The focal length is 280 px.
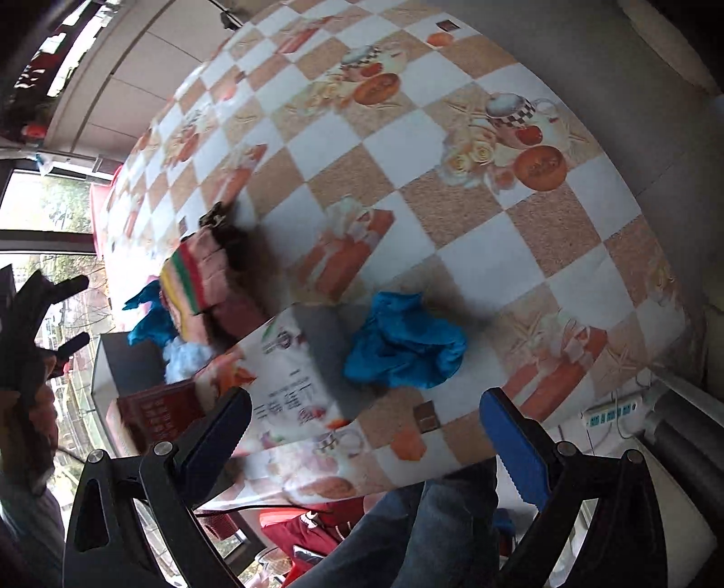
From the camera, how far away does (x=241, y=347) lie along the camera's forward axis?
0.203 m

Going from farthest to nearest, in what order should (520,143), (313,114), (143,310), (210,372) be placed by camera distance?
1. (143,310)
2. (313,114)
3. (210,372)
4. (520,143)

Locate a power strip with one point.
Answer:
[612,414]

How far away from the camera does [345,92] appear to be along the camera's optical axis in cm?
22.7

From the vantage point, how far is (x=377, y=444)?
0.228 meters

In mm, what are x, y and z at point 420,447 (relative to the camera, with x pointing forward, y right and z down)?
(214, 47, 118)

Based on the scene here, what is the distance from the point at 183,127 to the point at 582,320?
586 mm

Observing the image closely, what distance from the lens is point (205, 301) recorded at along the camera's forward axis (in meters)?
0.232

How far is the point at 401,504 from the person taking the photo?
0.485 m

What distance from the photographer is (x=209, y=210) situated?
0.278m

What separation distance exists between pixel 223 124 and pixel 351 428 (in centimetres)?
41.0

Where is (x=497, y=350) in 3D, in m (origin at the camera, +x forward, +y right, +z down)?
(0.196, 0.101, 0.031)

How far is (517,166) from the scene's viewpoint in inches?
7.16

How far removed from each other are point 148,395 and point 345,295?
0.205 meters

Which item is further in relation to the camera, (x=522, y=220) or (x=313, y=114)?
(x=313, y=114)

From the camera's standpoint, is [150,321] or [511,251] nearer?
[511,251]

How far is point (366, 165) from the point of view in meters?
0.225

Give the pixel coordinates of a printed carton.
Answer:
[289, 385]

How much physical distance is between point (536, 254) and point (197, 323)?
0.989 feet
